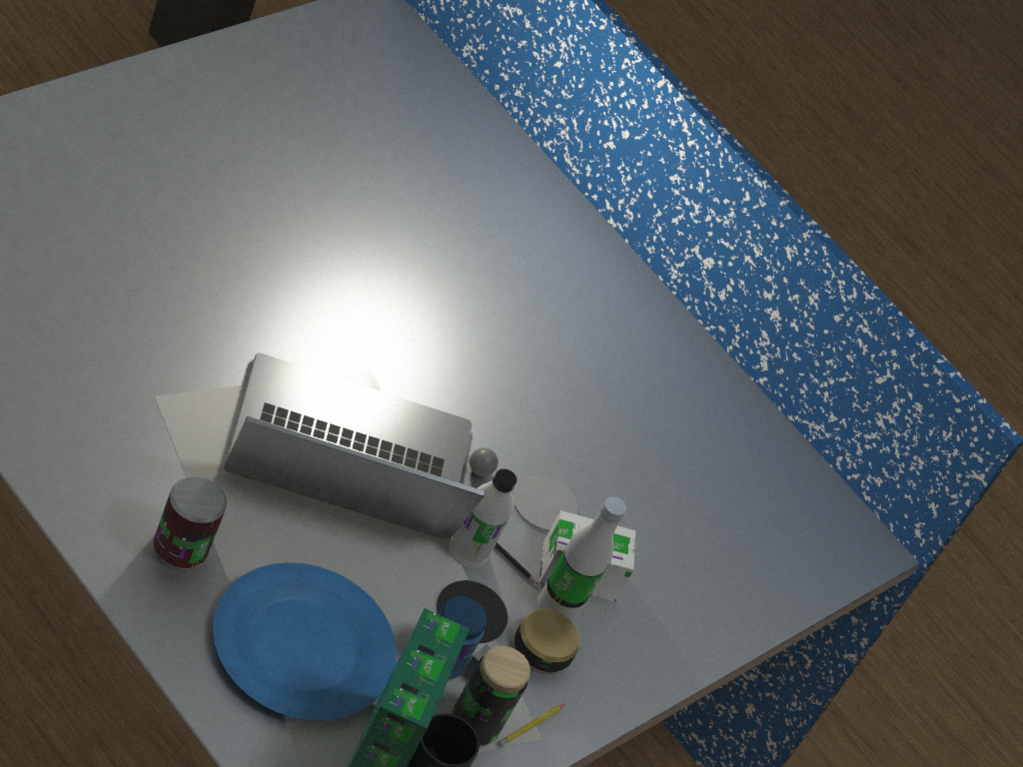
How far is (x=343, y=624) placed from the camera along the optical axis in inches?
131.05

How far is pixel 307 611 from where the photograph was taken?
10.905 ft

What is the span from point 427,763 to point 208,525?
1.358 ft

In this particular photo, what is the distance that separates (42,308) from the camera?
11.546ft

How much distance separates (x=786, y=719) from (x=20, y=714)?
3.968 feet

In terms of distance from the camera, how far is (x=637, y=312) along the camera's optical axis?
3890 mm

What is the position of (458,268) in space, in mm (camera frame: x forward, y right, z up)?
(3828, -80, 174)

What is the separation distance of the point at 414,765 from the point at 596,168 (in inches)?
46.00

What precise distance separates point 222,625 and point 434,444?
1.527 ft

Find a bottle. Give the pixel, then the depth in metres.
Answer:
(582, 562), 3.350 metres

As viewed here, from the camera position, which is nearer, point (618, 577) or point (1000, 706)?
point (618, 577)

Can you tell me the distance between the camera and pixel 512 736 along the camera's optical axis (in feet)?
10.811

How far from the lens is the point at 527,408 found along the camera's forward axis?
3.688 m

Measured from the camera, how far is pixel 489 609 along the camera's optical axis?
342.2 centimetres

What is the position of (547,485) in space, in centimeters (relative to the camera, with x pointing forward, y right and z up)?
(359.9, 5.2, -14.5)

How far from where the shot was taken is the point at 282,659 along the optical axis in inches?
128.45

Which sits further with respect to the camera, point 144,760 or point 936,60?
point 936,60

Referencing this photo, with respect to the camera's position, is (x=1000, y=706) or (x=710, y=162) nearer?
(x=710, y=162)
